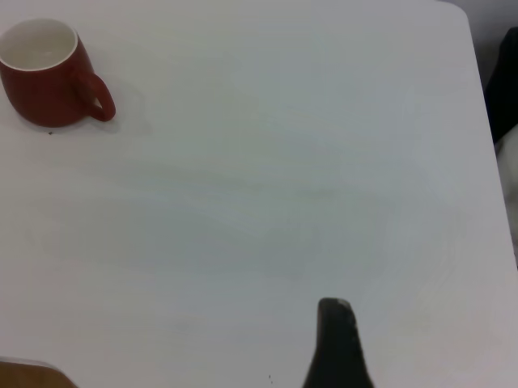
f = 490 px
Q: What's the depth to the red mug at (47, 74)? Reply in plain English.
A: The camera is separated from the red mug at (47, 74) by 48.8 centimeters.
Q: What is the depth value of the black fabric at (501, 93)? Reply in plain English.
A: The black fabric at (501, 93) appears at a camera distance of 75.0 centimeters.
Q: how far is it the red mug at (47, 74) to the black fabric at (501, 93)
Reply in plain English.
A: The segment joining the red mug at (47, 74) and the black fabric at (501, 93) has a length of 63.3 centimeters.
